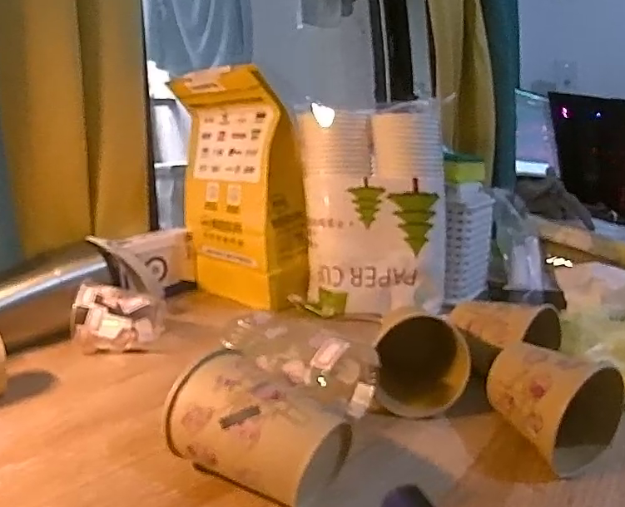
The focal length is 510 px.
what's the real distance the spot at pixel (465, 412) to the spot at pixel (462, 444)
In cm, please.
4.3 cm.
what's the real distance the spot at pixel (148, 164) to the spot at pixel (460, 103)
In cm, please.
96.3 cm.
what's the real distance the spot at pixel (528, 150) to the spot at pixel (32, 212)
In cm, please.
160.5 cm.
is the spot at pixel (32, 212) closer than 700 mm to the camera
Yes.
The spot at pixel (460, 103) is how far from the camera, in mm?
1282 mm.
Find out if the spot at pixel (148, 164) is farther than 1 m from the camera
No.
